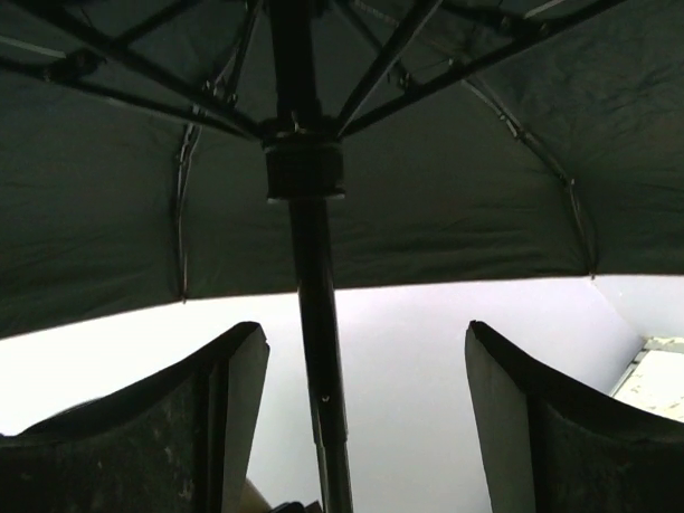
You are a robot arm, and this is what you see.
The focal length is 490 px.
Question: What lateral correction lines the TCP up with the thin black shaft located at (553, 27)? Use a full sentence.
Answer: The arm's lateral step to align the jaws with the thin black shaft located at (553, 27) is 5.5 centimetres right.

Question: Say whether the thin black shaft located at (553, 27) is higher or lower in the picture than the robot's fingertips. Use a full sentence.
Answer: The thin black shaft located at (553, 27) is higher in the picture.

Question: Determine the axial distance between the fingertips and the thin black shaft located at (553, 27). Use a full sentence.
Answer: Along the gripper's pointing direction, the thin black shaft located at (553, 27) lies ahead of the fingertips by 6.1 centimetres.

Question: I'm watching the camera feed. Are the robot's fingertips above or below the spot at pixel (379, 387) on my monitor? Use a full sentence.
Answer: The robot's fingertips appear above the spot at pixel (379, 387) in the photo.

